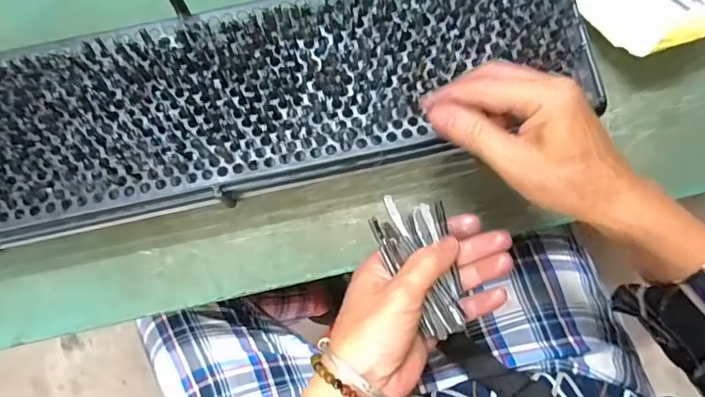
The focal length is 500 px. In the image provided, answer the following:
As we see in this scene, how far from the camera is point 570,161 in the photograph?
27.7cm

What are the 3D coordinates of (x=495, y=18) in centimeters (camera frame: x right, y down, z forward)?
(11.2, -14.1, 38.9)

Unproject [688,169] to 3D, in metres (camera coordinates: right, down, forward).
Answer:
(0.299, -0.026, 0.442)

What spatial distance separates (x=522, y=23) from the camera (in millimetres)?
386

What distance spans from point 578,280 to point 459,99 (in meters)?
0.27

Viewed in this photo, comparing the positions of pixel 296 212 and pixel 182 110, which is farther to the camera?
pixel 296 212

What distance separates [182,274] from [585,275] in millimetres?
372

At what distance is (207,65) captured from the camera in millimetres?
383

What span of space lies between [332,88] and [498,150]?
0.14 meters

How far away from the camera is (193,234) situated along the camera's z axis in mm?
431

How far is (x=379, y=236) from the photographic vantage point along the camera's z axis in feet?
1.07

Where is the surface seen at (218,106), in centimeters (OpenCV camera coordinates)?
(-10.3, -7.1, 38.0)

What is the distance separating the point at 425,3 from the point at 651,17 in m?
0.20

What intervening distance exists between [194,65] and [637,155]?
38.4 centimetres

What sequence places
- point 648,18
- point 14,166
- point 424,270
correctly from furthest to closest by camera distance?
point 648,18
point 14,166
point 424,270

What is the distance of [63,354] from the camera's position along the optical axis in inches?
39.47

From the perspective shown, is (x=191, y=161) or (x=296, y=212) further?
(x=296, y=212)

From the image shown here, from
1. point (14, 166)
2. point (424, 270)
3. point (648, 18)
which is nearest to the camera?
point (424, 270)

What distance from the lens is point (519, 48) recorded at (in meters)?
0.38

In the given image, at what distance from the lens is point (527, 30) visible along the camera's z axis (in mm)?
385

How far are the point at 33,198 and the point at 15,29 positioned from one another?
7.88 inches

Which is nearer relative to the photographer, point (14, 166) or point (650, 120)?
point (14, 166)

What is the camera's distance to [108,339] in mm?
1013
